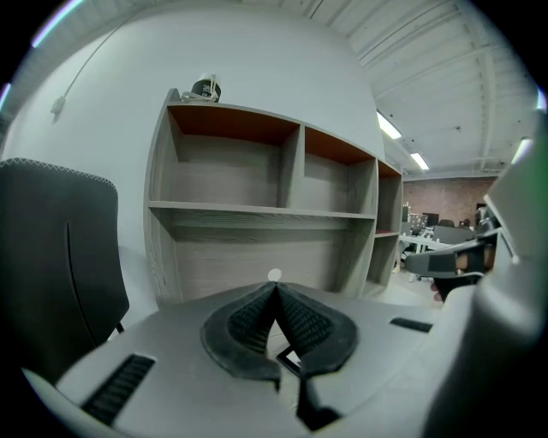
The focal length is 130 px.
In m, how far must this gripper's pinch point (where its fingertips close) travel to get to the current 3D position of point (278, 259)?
0.321

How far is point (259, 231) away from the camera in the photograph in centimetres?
39.0

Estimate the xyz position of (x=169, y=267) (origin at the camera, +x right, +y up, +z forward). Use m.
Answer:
(-0.264, -0.122, 0.263)

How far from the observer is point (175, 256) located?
12.33 inches

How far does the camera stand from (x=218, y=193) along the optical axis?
1.115ft

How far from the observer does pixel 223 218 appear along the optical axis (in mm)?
337

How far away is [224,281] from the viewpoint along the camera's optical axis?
1.214 feet

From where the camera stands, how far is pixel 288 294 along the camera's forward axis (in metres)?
0.087

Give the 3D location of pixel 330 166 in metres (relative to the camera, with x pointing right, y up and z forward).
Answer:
(0.218, 0.203, 0.450)

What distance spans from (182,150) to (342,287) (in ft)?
2.485

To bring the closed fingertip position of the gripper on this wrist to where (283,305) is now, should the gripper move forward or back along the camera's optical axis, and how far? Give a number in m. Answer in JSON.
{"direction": "back", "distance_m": 0.018}

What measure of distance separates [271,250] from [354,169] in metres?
0.444

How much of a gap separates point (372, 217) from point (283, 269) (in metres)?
0.343

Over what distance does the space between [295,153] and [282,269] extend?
14.26 inches

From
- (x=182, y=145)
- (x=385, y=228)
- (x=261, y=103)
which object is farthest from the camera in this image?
(x=385, y=228)

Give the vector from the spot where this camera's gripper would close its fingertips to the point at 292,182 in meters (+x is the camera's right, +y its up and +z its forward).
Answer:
(0.036, 0.141, 0.191)

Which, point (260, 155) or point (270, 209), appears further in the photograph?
point (260, 155)

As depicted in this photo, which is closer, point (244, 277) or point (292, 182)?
point (292, 182)

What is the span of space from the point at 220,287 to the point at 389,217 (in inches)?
30.78

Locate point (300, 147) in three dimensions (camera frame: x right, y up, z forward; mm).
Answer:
(61, 161, 265)

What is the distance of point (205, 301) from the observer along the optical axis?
71 millimetres

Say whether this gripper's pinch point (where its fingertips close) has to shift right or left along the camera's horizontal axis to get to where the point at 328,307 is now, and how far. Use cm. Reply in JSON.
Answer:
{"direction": "right", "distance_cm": 2.3}

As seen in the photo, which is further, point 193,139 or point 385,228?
point 385,228

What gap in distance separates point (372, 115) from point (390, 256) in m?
0.806

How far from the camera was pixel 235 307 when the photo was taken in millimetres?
65

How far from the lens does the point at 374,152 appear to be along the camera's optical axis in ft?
1.772

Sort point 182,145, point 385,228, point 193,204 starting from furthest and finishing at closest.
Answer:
point 385,228, point 182,145, point 193,204
